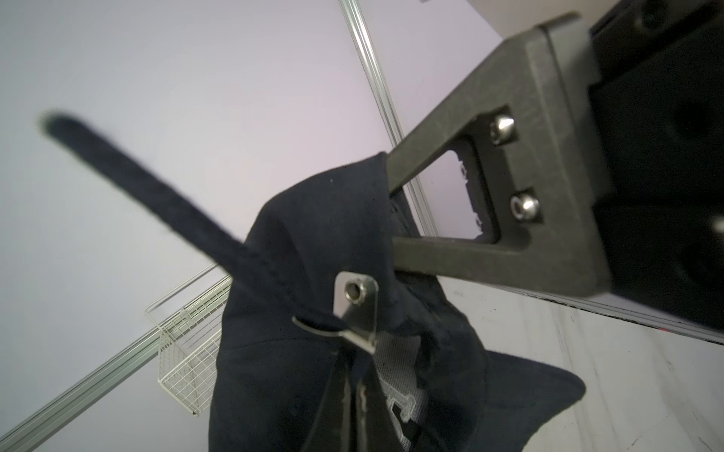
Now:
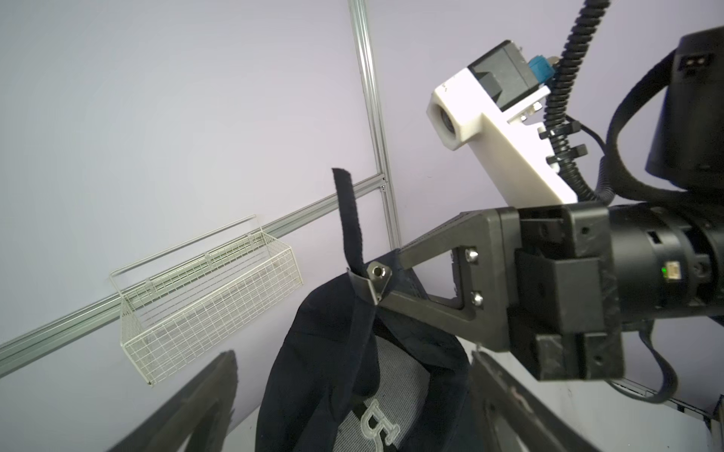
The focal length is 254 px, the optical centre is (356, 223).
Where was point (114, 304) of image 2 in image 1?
[153, 339]
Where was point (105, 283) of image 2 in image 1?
[144, 319]
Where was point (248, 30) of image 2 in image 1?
[229, 36]
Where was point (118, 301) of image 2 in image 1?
[157, 335]
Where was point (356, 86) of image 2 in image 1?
[355, 66]
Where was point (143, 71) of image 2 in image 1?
[136, 105]
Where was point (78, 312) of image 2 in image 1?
[126, 350]
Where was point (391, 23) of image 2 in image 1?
out of view
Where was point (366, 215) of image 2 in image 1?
hidden
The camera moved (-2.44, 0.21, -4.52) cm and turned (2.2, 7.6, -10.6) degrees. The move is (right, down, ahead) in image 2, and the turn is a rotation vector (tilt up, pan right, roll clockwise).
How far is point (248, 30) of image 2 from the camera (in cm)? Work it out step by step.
In image 1: (229, 36)
Lens distortion: small, but non-square pixels can throw off triangulation
Depth by eye: about 52.6 cm
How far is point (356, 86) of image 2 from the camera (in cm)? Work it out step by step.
In image 1: (355, 66)
Lens distortion: small, but non-square pixels can throw off triangulation
Depth by eye: about 73.4 cm
